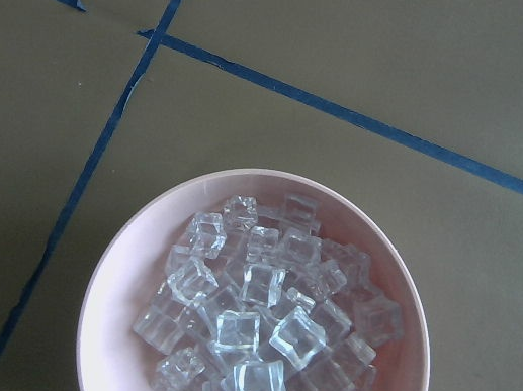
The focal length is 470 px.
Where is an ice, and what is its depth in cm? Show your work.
Position in the image: (298, 337)
Endpoints: (281, 321), (315, 354)
Apparent size = sqrt((315 - 281)**2 + (354 - 321)**2) = 47 px
Physical size ~ 2.9 cm
Distance from the camera = focal length * physical size / apparent size = 470 * 2.9 / 47 = 29.0 cm
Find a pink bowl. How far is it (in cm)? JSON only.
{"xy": [116, 363], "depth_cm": 30.1}
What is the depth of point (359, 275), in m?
0.301
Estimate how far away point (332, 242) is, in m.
0.310
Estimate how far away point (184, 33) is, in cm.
40.5
